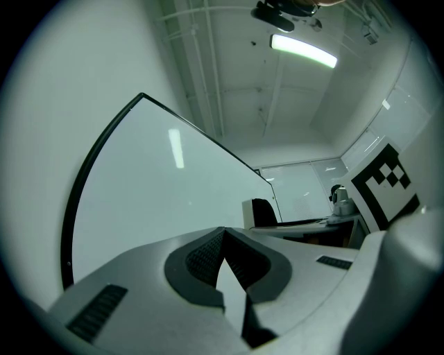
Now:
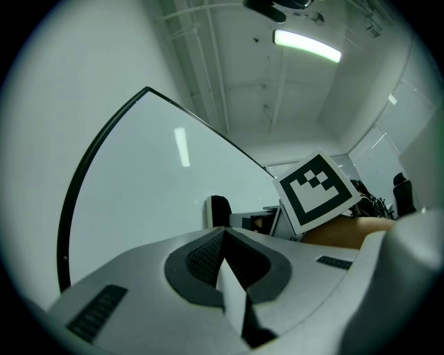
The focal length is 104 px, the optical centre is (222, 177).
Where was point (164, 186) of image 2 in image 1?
[159, 192]
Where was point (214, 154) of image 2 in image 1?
[207, 159]
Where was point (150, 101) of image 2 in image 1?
[145, 108]
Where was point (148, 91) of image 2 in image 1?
[143, 98]
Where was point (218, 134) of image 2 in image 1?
[212, 139]
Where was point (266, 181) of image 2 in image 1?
[257, 184]
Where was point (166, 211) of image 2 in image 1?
[162, 215]
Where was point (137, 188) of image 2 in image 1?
[134, 194]
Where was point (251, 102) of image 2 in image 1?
[246, 105]
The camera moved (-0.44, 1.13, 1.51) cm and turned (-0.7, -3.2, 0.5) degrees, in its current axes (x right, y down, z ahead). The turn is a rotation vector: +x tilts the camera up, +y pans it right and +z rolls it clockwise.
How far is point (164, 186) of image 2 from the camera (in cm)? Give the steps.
Same point in image 1: (159, 192)
Lens distortion: too large to triangulate
Estimated depth ≈ 19.1 cm
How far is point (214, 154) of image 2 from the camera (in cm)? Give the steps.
Same point in image 1: (207, 159)
Lens distortion: small
With the camera's turn undone = (207, 159) rotated by (0.7, 3.2, -0.5) degrees = (213, 158)
Shift in y = 158 - 154 = 4 px, too small to triangulate
Estimated depth ≈ 35.6 cm
